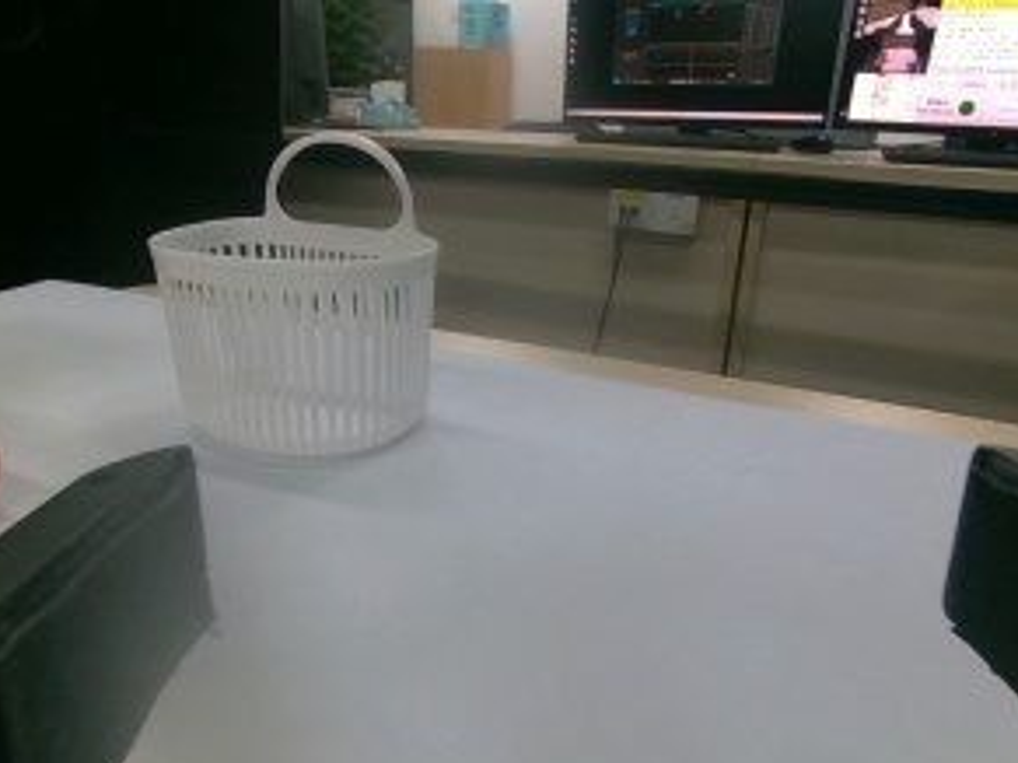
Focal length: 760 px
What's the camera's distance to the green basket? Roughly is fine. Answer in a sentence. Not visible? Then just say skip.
skip
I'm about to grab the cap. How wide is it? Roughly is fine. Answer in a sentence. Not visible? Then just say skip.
skip
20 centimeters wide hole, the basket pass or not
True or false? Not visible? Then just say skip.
true
